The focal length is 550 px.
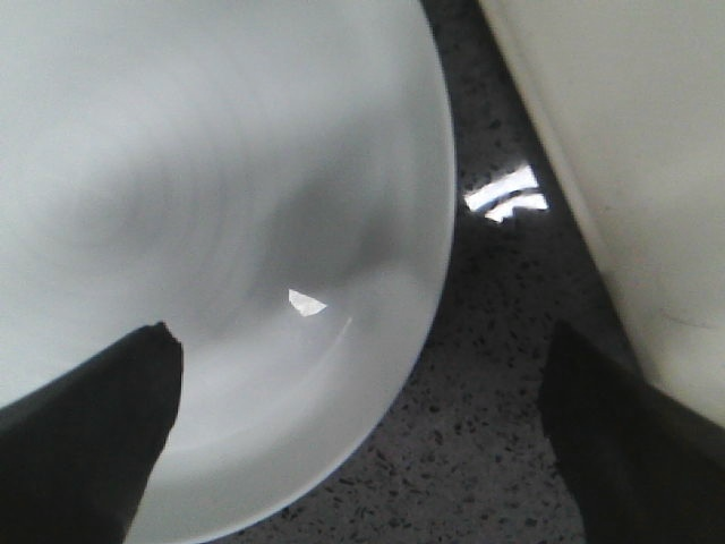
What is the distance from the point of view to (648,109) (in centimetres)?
12.1

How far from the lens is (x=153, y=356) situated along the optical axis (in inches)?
4.03

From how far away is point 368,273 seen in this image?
0.138 metres

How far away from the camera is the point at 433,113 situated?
0.420 ft

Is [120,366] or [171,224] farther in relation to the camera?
[171,224]

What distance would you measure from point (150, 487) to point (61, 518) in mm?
78

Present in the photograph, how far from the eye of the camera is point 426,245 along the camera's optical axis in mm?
135

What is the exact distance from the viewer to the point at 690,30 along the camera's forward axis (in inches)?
4.58

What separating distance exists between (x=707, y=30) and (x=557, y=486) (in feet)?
0.373

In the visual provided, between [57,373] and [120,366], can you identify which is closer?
[120,366]

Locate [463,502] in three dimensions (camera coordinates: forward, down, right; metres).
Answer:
(0.149, 0.068, 0.027)

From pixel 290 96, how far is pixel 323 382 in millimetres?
72

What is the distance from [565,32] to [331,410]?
0.341 feet

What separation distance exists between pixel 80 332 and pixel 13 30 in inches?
2.98

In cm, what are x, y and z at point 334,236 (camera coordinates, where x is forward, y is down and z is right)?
(13.6, -0.3, -0.7)

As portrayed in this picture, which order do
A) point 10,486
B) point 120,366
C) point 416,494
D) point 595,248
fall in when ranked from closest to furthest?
point 10,486
point 120,366
point 595,248
point 416,494

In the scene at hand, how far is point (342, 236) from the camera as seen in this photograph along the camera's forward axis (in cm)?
13.6

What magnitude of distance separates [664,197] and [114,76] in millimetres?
130

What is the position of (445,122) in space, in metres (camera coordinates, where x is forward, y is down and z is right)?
(0.128, -0.029, 0.019)

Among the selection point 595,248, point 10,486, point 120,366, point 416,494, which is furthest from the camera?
point 416,494

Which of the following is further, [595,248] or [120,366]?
[595,248]

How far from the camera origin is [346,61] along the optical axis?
12.7 centimetres

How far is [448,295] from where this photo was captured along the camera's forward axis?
0.137 m
